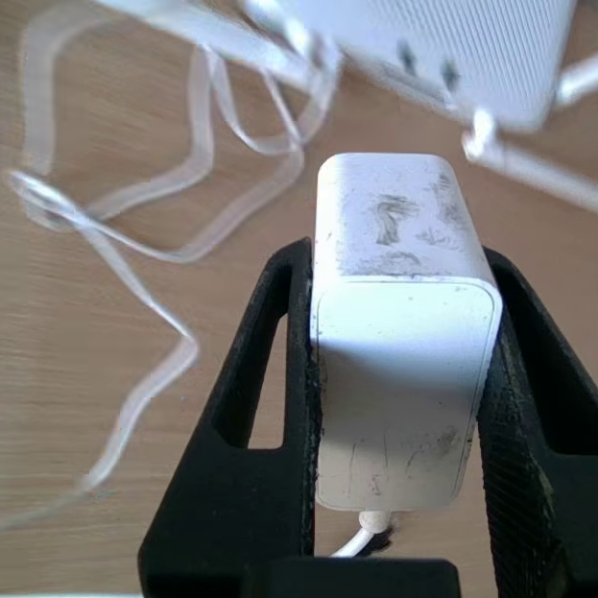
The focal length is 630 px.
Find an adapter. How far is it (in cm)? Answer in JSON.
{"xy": [397, 322], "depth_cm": 9.6}
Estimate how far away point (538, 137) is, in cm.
42.5
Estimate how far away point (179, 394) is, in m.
0.320
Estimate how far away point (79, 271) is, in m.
0.283
